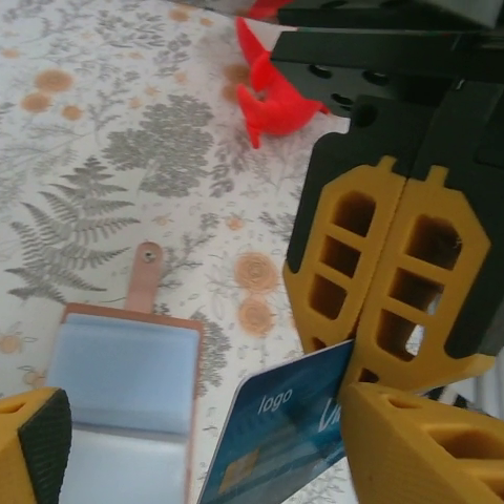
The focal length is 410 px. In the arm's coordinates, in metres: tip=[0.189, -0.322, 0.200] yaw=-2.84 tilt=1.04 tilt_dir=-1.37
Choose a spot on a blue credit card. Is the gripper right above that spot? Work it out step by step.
Blue credit card: pixel (285, 437)
Going straight down, the gripper lands at: (204, 406)
Gap right in the image ≈ 0.020 m
Gap up in the image ≈ -0.005 m
Image right, in the arm's axes = (cos(yaw), sin(yaw)) = (cos(-2.84), sin(-2.84)) = (-0.955, -0.297)
Image up, in the arm's axes = (-sin(yaw), cos(yaw)) = (0.297, -0.955)
Move = gap right · image right + gap up · image up = 0.020 · (-0.955, -0.297) + (-0.005) · (0.297, -0.955) = (-0.021, -0.001) m
New position = tip + move = (0.189, -0.322) + (-0.021, -0.001) = (0.168, -0.323) m
Distance to move = √((-0.021)² + (-0.001)²) = 0.021 m
Lined up (within 0.02 m)? 0.021 ≥ 0.02, so no
